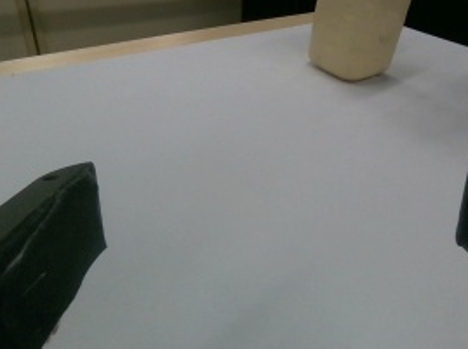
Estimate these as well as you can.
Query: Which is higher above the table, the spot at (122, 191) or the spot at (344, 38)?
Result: spot at (344, 38)
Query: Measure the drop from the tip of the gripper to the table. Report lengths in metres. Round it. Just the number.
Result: 0.10
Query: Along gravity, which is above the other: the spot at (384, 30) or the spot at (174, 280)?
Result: spot at (384, 30)
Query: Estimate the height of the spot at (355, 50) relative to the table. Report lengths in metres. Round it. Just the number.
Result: 0.04
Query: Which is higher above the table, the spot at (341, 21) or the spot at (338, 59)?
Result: spot at (341, 21)
